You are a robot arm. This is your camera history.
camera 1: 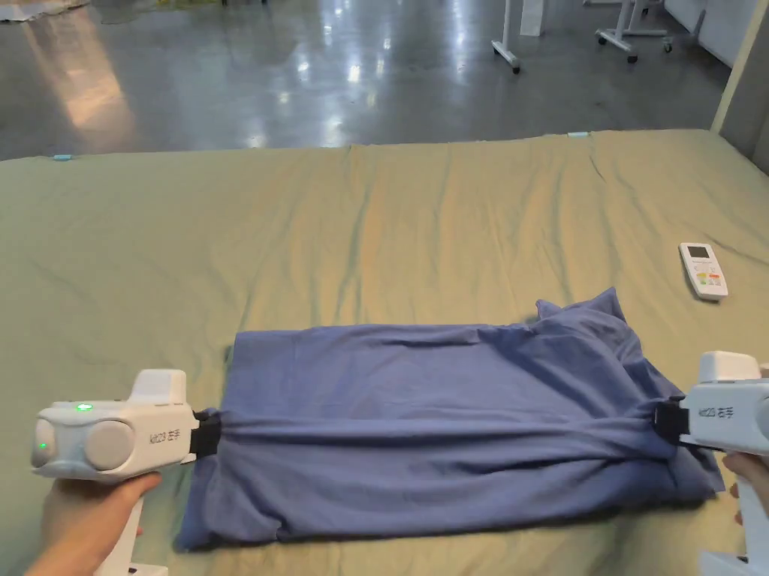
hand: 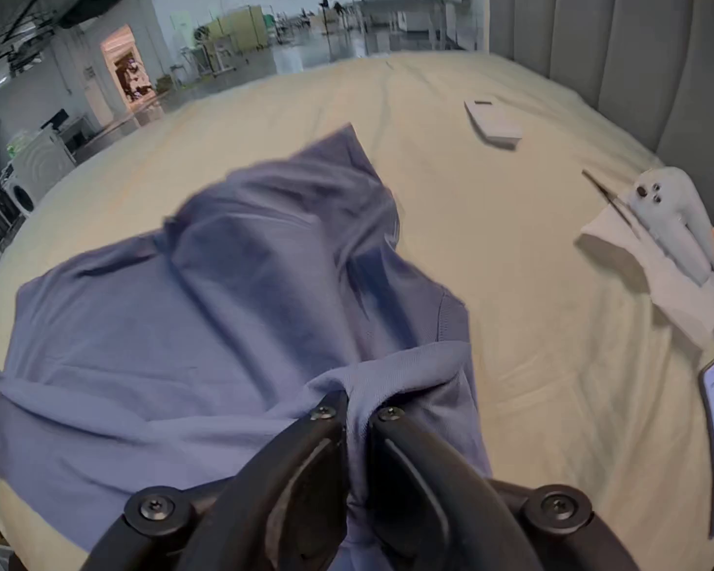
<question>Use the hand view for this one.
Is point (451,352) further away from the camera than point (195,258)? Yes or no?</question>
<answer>No.</answer>
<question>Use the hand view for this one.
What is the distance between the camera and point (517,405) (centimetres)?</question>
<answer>12.3</answer>
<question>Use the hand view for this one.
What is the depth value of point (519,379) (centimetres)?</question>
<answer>13.1</answer>
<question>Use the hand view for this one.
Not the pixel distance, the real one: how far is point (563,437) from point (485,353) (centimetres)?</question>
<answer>6.8</answer>
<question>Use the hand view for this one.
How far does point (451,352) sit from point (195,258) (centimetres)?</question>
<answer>17.7</answer>
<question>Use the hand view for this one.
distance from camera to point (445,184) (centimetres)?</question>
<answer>22.8</answer>
